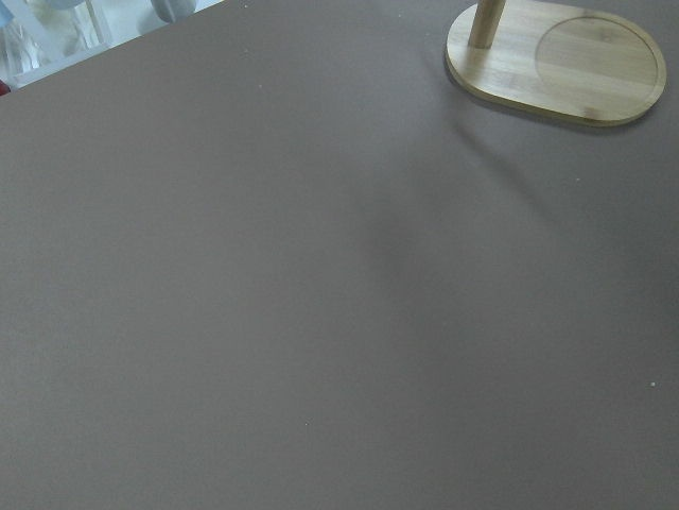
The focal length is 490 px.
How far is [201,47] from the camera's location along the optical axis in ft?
1.753

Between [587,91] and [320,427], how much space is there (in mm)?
406

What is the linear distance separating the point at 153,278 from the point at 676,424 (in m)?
0.454

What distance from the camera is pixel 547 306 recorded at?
42.4cm

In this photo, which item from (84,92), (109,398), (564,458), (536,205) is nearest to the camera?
(564,458)

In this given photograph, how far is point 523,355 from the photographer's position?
41.2cm

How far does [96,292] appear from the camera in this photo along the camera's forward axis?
1.464 feet

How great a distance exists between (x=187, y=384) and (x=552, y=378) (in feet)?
0.993

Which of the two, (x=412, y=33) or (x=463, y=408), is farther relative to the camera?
(x=412, y=33)

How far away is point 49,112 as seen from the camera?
1.689ft

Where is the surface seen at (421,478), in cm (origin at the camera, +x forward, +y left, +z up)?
(38.4, -6.3, -17.2)

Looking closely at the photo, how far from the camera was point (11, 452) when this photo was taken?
1.323 ft

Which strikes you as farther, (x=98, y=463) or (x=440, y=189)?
(x=440, y=189)

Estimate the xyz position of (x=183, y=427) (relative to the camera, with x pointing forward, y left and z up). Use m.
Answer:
(0.404, 0.129, -0.139)

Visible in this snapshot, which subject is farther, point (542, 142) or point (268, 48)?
point (268, 48)

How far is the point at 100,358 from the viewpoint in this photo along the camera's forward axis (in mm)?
426

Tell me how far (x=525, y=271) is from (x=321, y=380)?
202 mm

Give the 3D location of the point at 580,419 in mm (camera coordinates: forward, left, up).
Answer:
(393, -192, -129)

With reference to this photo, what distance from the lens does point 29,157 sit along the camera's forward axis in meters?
0.497

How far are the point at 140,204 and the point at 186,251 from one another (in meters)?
0.069

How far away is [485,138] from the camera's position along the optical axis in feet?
1.578

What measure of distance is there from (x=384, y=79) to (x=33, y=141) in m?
0.366

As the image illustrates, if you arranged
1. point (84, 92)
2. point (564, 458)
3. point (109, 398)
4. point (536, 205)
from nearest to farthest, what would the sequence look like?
1. point (564, 458)
2. point (109, 398)
3. point (536, 205)
4. point (84, 92)
